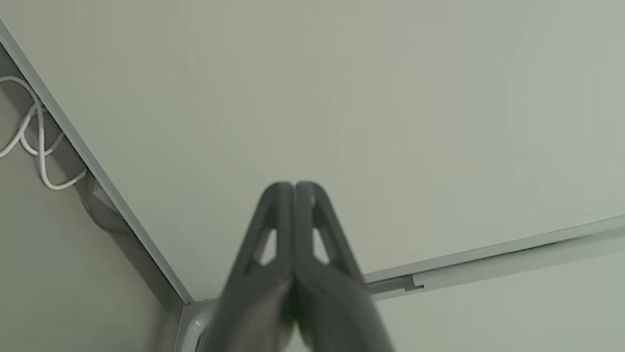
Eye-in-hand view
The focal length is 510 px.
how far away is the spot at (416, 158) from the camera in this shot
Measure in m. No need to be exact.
The depth is 0.79m.
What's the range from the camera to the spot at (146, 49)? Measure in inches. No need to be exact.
27in from the camera.
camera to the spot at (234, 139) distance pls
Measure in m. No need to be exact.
It's 0.78m away.
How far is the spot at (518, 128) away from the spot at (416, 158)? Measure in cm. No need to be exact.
Just about 16cm.
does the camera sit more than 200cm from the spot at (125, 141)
No.
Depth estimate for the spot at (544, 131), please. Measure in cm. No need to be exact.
The depth is 76cm.
